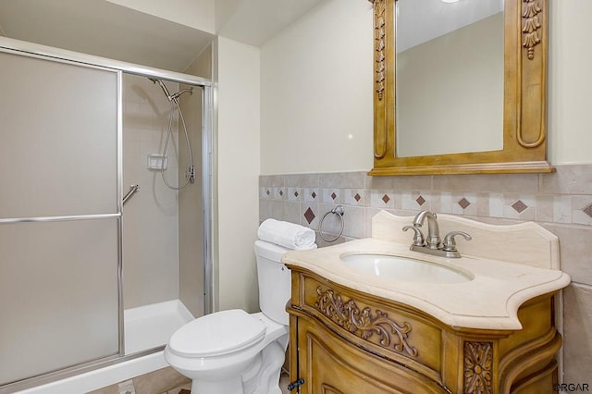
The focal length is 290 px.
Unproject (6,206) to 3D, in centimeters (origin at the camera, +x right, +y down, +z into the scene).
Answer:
(-145, 5, 146)

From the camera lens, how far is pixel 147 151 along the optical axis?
2646 millimetres

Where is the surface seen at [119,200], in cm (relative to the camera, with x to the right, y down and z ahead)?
(-103, 2, 170)

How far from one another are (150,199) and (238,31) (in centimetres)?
164

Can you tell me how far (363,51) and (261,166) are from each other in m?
1.05

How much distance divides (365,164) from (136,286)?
233cm

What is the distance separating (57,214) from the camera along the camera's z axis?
5.11 feet

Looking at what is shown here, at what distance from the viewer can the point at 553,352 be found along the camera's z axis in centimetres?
70

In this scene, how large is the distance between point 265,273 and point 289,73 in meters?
1.21

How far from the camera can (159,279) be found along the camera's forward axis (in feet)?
8.84

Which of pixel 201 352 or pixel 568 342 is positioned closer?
pixel 568 342

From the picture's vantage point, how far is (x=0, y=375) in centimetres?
149

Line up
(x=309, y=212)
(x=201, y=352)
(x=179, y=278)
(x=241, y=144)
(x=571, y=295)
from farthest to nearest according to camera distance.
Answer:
(x=179, y=278) > (x=241, y=144) > (x=309, y=212) > (x=201, y=352) > (x=571, y=295)

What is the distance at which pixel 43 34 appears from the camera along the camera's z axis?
1942mm

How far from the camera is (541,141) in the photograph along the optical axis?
821 mm

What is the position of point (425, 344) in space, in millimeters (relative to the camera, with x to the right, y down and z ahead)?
(268, 304, 603)

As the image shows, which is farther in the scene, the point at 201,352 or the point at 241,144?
the point at 241,144

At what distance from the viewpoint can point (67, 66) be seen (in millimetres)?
1563

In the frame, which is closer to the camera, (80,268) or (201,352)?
(201,352)

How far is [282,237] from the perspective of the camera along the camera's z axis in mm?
1491

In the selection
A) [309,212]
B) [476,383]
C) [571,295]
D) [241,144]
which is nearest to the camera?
[476,383]

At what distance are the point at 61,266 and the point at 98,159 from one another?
64 centimetres

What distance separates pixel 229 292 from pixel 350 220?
42.2 inches
